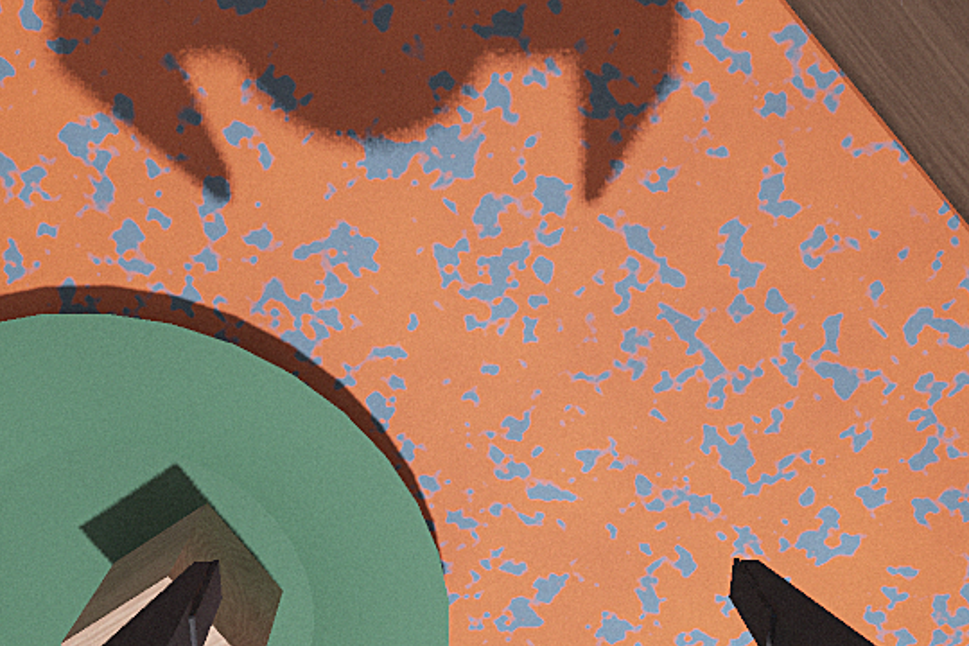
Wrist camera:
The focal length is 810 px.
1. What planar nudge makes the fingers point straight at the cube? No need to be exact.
Left 7 centimetres, down 8 centimetres
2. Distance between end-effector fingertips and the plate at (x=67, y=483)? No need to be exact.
Approx. 19 centimetres
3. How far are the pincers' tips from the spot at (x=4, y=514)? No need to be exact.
Approx. 21 centimetres
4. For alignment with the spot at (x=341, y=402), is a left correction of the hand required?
Yes
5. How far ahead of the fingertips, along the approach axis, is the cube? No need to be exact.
Approx. 9 centimetres
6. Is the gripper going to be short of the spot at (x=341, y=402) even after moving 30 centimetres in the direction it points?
No
